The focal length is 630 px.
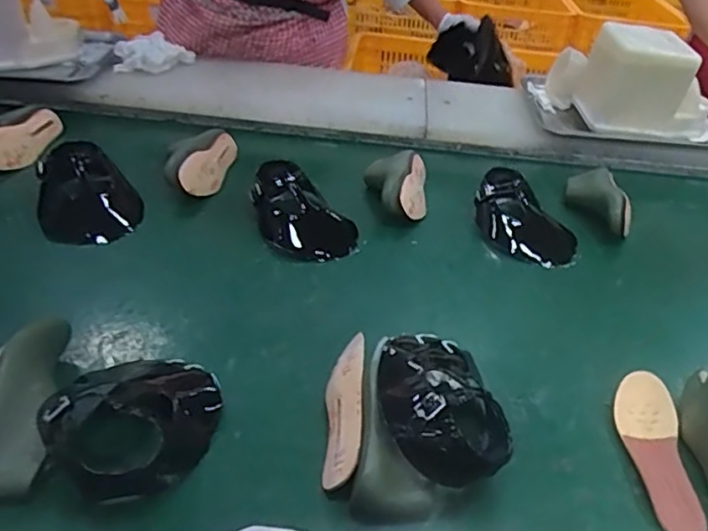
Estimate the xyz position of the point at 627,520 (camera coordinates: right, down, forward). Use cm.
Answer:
(24.8, 23.2, 55.7)

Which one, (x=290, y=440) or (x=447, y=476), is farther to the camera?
(x=290, y=440)

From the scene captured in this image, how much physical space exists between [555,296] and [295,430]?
1.337 ft

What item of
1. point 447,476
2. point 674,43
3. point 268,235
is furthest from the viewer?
point 674,43

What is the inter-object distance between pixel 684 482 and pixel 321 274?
1.604 feet

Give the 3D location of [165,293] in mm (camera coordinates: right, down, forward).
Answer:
(-235, 35, 808)

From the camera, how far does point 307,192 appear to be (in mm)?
968

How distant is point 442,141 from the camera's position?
46.10 inches

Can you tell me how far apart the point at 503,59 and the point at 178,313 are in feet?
3.362

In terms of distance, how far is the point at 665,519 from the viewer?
1.827 ft

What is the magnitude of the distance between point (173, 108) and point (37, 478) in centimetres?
84.7

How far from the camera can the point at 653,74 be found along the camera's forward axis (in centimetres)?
104.8

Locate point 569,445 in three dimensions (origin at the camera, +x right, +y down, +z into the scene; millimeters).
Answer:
(217, 181, 620)

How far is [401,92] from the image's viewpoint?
4.167 feet

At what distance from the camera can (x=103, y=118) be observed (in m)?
1.270

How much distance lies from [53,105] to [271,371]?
0.848m

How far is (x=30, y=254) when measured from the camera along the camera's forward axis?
0.871m

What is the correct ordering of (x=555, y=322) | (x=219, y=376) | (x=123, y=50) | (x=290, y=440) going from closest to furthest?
(x=290, y=440)
(x=219, y=376)
(x=555, y=322)
(x=123, y=50)

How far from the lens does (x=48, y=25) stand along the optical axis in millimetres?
1382

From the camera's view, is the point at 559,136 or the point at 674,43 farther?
the point at 559,136

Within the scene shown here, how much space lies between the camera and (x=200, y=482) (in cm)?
57.6

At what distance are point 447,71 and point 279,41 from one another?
0.412m

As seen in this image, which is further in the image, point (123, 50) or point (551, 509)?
point (123, 50)
